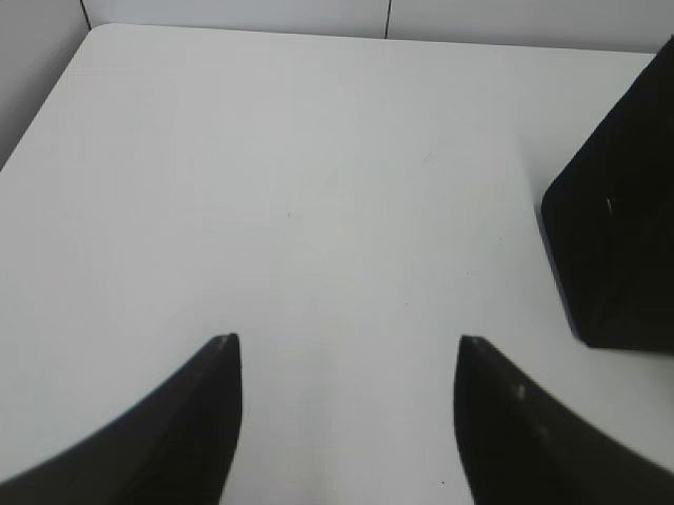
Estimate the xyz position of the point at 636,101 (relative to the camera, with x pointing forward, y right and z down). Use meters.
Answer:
(0.371, 0.211, -0.097)

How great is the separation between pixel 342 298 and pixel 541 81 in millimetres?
468

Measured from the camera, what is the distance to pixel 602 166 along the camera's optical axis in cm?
41.0

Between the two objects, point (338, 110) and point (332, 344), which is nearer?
point (332, 344)

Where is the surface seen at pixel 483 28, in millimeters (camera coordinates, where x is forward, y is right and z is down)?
(728, 201, -293)

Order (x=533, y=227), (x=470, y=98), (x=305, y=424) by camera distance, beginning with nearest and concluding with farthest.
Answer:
(x=305, y=424) < (x=533, y=227) < (x=470, y=98)

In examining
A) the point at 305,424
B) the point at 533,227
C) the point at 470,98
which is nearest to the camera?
the point at 305,424

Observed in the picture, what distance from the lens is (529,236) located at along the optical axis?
1.673 ft

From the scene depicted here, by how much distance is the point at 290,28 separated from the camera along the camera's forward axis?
73.0 cm

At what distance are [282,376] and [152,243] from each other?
0.176 metres

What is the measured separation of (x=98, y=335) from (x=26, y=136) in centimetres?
27.9

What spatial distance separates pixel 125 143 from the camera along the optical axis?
1.825 ft

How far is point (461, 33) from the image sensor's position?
732mm

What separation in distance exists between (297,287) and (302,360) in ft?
0.227

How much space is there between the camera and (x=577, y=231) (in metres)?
0.438

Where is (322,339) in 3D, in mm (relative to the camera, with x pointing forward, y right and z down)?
(414, -14, 81)

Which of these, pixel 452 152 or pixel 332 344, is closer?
pixel 332 344

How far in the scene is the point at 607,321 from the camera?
1.321 ft

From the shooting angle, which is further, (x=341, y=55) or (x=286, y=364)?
(x=341, y=55)

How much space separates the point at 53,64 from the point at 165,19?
16.2 centimetres

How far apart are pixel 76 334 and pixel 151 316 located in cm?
5.4

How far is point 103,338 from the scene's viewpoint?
39.8 cm

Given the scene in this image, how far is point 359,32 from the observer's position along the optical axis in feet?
2.408
